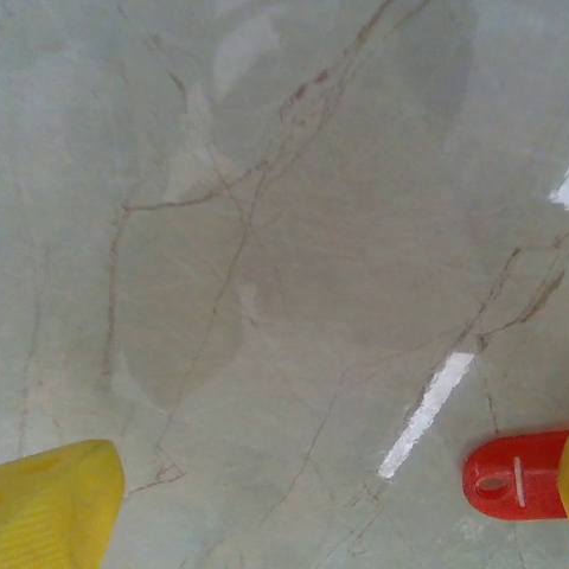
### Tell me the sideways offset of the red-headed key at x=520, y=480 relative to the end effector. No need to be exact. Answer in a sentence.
With respect to the gripper tips, the lateral displacement of the red-headed key at x=520, y=480 is 4 cm to the right.

